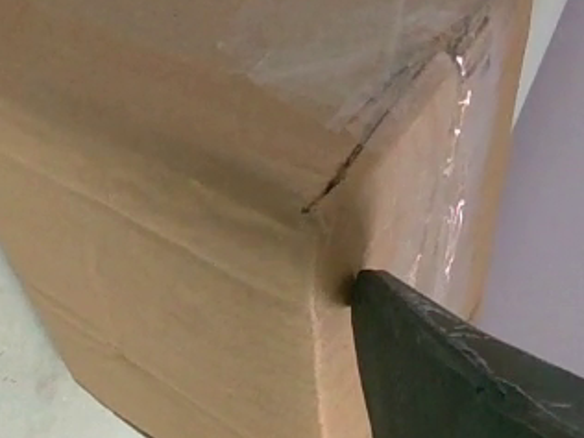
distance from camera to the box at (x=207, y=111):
14.7cm
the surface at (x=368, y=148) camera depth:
14.0cm
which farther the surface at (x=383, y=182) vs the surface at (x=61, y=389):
the surface at (x=61, y=389)
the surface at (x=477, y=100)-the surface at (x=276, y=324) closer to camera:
the surface at (x=276, y=324)
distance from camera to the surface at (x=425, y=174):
16.4cm
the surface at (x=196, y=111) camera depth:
14.7cm
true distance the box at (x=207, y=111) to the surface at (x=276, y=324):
4.2cm
